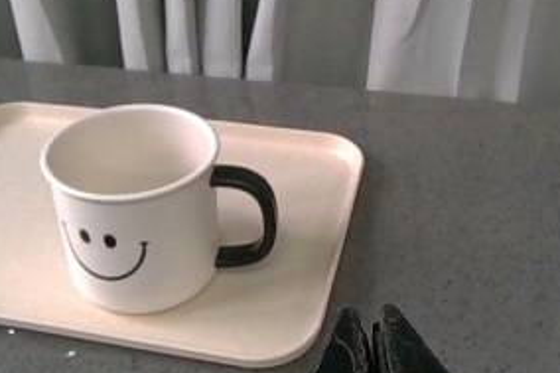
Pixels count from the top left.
To pick up the mug, how wide is it across (centimetres)?
10.9
Can you tell how far the mug is from the camera (centimetres)?
47.6
